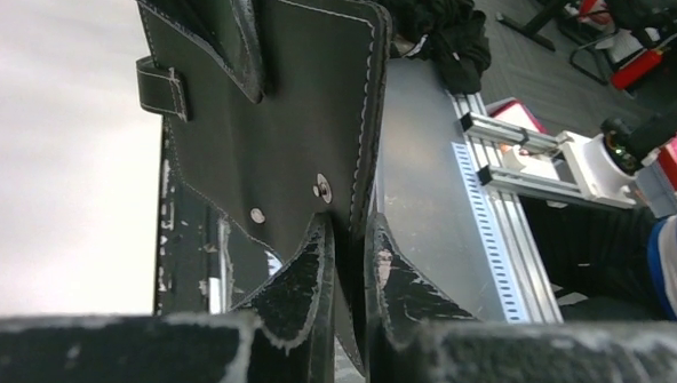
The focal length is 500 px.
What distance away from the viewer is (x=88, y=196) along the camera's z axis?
48.4cm

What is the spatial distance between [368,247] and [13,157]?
0.472 metres

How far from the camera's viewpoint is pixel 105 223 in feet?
1.578

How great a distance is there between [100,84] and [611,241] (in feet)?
3.177

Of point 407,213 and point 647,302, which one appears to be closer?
point 407,213

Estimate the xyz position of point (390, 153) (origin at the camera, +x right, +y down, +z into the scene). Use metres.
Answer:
(0.078, -0.057, 0.739)

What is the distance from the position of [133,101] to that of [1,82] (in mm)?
123

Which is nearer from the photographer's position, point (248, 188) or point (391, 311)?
point (391, 311)

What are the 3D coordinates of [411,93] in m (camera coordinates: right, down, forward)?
(0.127, -0.171, 0.849)

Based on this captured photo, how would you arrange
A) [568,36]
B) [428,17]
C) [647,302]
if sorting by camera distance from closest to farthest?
[428,17] → [647,302] → [568,36]

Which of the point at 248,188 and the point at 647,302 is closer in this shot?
the point at 248,188

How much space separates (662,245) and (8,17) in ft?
3.614

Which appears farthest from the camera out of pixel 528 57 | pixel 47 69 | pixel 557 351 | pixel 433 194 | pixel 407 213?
pixel 528 57

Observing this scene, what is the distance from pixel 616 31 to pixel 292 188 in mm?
4771

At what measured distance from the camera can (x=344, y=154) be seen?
0.409ft

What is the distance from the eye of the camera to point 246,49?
14.5 centimetres

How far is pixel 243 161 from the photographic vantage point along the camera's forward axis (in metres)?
0.187

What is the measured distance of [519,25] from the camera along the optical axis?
357.5 cm

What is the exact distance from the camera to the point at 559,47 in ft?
12.598

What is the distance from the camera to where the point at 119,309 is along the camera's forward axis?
0.451m

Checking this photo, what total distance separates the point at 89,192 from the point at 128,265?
83mm

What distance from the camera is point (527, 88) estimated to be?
311.9 cm

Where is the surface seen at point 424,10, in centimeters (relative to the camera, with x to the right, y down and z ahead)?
(15.3, -32.0, 85.2)
